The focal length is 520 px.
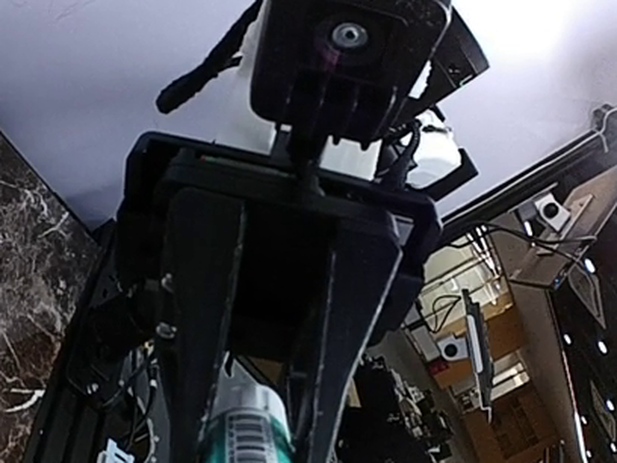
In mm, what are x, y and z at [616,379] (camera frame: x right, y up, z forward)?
(3232, -1462, 4614)

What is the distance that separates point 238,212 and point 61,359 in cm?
42.3

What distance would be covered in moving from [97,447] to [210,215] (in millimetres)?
416

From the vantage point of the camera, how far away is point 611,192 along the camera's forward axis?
0.619 metres

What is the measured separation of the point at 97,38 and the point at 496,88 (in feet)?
1.773

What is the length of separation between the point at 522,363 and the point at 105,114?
5.613 m

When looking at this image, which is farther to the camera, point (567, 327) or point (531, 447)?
point (567, 327)

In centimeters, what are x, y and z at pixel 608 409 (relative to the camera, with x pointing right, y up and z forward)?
(338.5, -189.4, 489.9)

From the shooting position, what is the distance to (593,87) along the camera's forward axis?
697 millimetres

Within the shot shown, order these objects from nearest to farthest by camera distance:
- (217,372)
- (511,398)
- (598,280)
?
1. (217,372)
2. (598,280)
3. (511,398)

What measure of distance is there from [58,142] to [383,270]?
0.633 metres

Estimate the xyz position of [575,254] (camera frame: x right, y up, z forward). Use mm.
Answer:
(340, -27, 602)

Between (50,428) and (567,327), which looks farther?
(567,327)

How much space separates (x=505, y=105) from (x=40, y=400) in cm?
69.0

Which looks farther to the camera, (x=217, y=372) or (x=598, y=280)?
(x=598, y=280)

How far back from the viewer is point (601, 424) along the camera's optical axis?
4.998 m

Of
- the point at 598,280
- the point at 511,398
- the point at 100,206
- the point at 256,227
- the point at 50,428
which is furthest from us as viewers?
the point at 511,398

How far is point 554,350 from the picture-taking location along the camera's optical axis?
5315 mm

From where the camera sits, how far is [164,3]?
1.909 feet

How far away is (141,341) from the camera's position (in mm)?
535

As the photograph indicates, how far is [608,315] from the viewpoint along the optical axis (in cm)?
454.4

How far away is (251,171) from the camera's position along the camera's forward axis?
0.161 metres

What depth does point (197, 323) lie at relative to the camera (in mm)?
121
